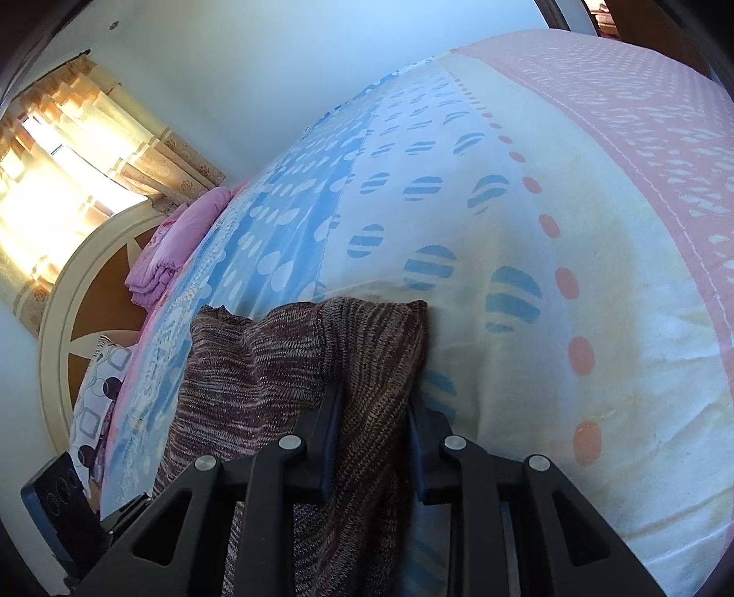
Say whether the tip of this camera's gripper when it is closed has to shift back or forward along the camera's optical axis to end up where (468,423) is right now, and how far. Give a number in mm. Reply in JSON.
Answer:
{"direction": "back", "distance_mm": 38}

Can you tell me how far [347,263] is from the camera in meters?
0.18

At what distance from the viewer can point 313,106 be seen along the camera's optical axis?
1.57 metres

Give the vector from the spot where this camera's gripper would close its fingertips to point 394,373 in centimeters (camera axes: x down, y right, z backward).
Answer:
(-1.6, 0.8, 2.7)

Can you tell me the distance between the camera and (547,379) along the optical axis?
80 millimetres

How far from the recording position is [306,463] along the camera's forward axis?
0.226 feet

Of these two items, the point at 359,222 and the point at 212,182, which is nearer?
the point at 359,222

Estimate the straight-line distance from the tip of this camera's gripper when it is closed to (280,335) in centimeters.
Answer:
5.4

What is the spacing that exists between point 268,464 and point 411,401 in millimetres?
54

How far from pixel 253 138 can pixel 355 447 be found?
2.43 metres

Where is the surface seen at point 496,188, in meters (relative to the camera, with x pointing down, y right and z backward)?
(-0.075, 0.073, -0.140)

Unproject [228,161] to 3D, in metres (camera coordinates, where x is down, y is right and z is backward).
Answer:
(-1.168, -1.070, -1.700)

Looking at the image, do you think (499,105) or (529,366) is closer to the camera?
(529,366)

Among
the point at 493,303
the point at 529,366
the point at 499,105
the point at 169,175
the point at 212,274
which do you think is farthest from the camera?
the point at 169,175

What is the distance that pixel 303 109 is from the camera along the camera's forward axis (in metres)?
1.59

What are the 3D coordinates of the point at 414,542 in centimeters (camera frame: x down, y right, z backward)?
(8.1, 1.6, -7.7)

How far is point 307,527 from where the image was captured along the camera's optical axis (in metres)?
0.08

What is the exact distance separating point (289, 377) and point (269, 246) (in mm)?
236

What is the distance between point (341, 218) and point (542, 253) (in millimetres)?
167

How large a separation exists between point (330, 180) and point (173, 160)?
166.5 centimetres

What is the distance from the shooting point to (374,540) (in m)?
0.08

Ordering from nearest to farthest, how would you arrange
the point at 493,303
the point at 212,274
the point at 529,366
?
the point at 529,366, the point at 493,303, the point at 212,274

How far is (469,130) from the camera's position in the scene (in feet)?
0.64

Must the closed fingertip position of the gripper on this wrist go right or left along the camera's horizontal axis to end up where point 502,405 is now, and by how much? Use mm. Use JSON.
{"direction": "right", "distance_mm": 44}

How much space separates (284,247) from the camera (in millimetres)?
274

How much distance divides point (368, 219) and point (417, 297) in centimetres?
9.1
